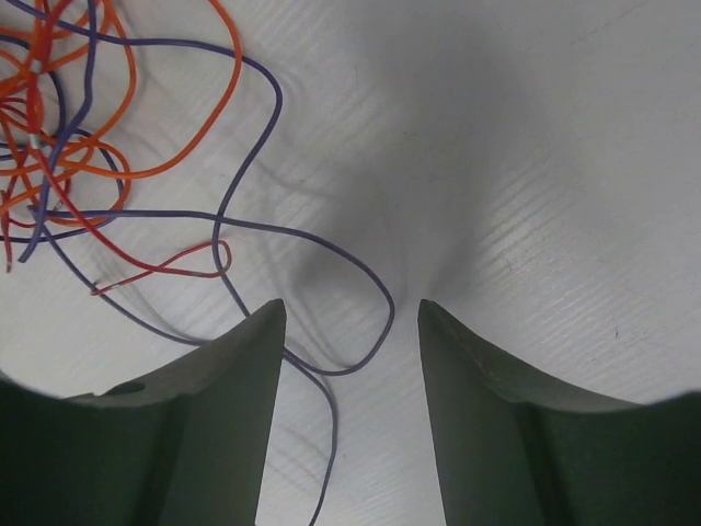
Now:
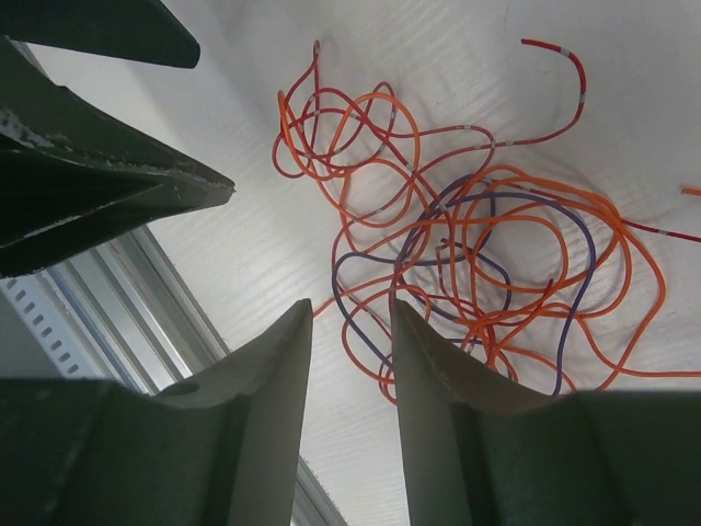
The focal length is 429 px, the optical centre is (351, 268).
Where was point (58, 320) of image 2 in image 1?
out of view
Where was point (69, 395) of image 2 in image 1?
on the gripper
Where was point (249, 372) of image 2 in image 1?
on the gripper
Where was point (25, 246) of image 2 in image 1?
out of view
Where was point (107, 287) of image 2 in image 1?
out of view
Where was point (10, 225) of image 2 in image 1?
out of view
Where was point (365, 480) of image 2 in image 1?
out of view
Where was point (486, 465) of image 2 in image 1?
on the gripper
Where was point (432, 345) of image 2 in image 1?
on the gripper
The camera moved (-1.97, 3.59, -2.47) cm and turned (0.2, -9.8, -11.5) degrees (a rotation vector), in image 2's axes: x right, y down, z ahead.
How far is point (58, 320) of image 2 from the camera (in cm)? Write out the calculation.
In image 1: out of view, so can't triangulate
Estimated depth ≈ 31.1 cm
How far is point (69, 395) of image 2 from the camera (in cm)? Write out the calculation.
In image 1: it moves with the camera, so can't triangulate
Estimated depth ≈ 3.4 cm
